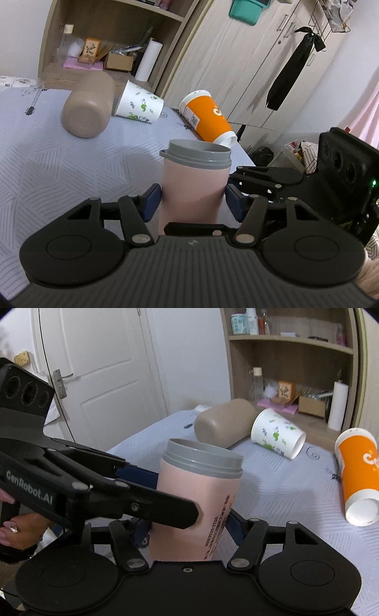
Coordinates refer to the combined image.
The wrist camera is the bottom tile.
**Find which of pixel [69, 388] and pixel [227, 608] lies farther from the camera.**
Pixel [69, 388] lies farther out.

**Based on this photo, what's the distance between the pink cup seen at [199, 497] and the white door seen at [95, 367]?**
The distance is about 125.0 cm.

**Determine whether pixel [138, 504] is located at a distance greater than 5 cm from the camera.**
Yes.

